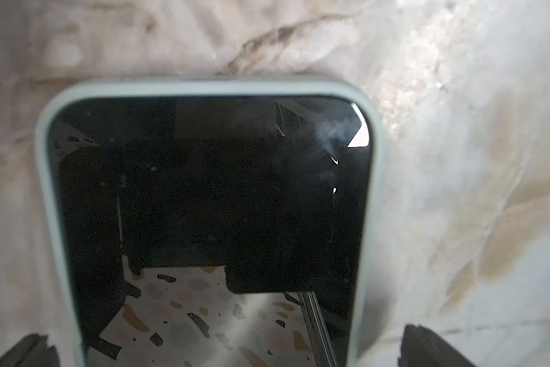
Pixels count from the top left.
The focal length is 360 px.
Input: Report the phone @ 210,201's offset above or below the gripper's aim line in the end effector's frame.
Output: up 3.9cm
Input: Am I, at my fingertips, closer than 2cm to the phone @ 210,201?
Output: no
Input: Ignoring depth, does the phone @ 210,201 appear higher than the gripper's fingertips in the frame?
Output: yes
